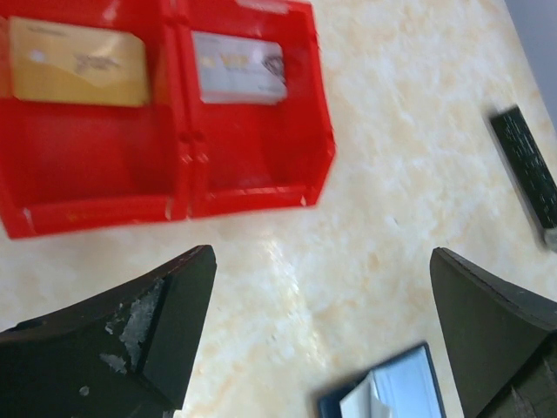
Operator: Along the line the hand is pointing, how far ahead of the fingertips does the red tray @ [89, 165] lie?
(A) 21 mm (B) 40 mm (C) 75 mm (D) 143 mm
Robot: D
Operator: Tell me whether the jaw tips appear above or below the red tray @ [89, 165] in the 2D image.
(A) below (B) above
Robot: A
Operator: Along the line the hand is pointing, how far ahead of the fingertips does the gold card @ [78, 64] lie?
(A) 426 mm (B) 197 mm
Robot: B
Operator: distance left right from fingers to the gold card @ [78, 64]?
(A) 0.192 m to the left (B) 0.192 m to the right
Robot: A
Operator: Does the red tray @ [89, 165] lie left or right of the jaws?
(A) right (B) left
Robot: B
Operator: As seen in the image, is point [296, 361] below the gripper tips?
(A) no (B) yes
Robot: B
